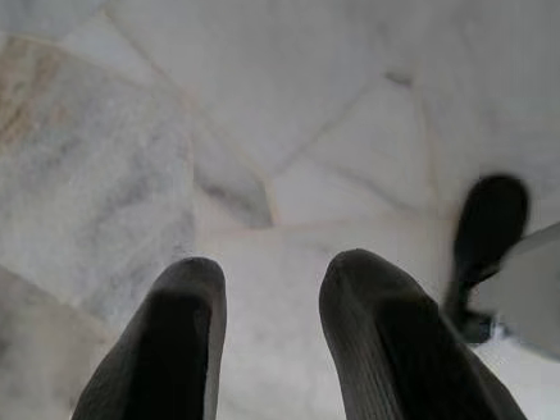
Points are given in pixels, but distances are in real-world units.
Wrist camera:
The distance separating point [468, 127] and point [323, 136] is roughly 16.7 centimetres.
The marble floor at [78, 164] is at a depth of 70.3 centimetres.
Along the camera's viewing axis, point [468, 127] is 63.5 centimetres out.
